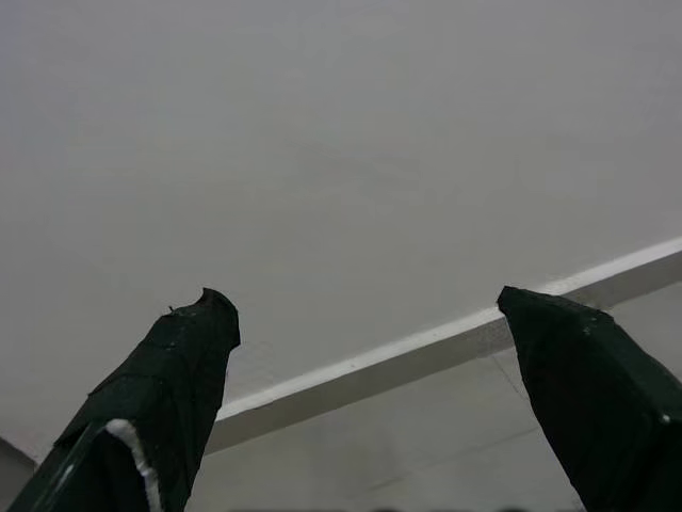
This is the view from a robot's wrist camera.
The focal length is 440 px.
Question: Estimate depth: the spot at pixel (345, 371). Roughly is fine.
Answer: About 0.67 meters from the camera.

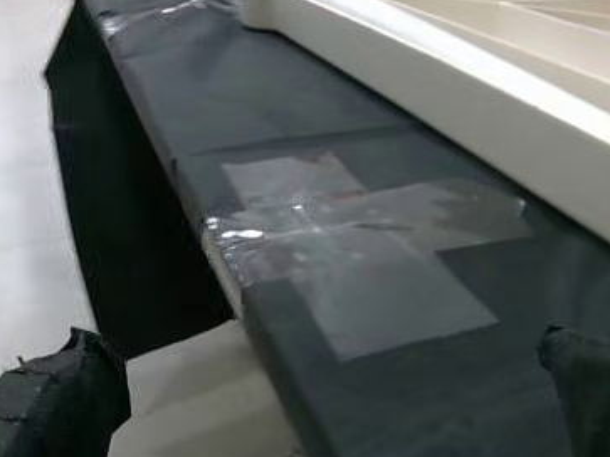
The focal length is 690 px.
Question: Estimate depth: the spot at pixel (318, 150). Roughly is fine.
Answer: About 0.34 meters from the camera.

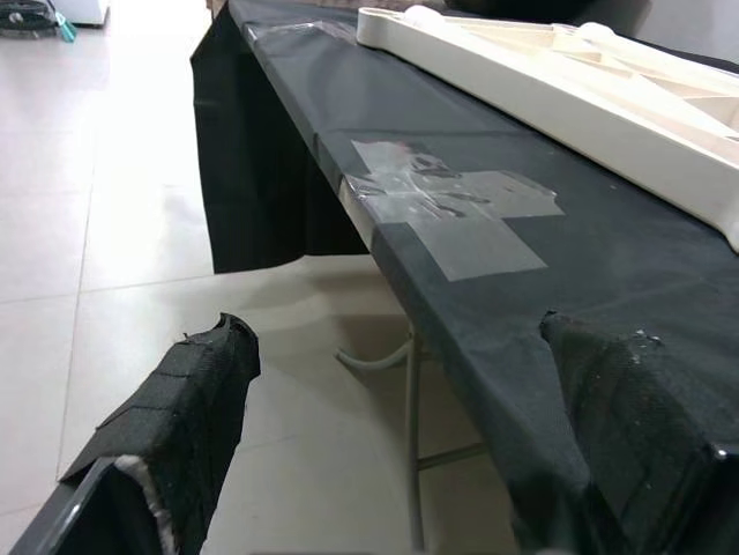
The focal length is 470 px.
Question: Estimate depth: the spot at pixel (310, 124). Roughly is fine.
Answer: About 0.33 meters from the camera.

